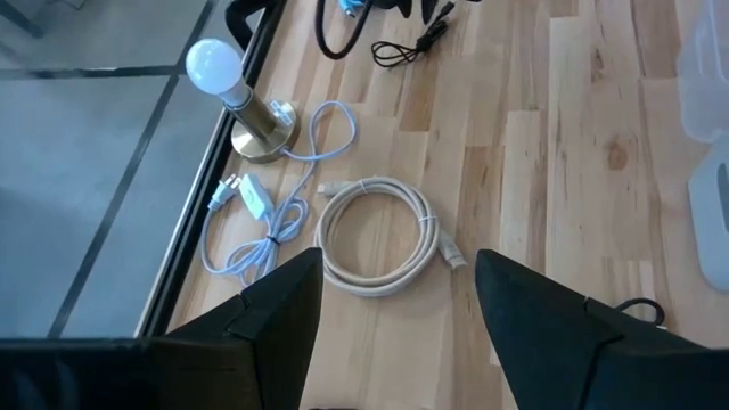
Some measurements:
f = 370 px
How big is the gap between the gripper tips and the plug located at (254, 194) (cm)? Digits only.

36.1

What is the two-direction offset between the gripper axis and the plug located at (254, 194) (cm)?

left by 14.5 / down by 7.9

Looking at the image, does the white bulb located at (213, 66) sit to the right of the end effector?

no

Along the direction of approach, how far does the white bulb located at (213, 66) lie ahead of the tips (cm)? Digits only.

32.3

